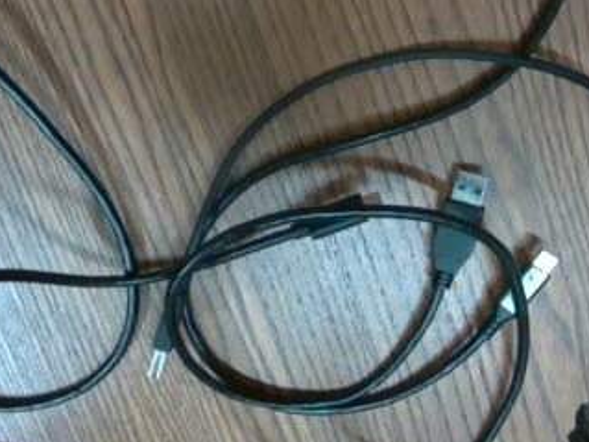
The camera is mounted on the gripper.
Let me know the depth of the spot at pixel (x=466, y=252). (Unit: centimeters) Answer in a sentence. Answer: The distance between the lens and the spot at pixel (x=466, y=252) is 24.7 cm.
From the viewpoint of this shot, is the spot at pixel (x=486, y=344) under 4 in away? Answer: no
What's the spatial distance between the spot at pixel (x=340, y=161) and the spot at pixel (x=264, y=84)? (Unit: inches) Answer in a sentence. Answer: Measured point to point, the spot at pixel (x=340, y=161) and the spot at pixel (x=264, y=84) are 1.7 in apart.
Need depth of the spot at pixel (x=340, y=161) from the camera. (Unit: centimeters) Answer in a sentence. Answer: The camera is separated from the spot at pixel (x=340, y=161) by 24.3 cm.
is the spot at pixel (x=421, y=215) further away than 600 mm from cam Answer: no
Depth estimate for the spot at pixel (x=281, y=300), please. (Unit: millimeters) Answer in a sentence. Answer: Relative to the camera, the spot at pixel (x=281, y=300) sits at a depth of 257 mm.
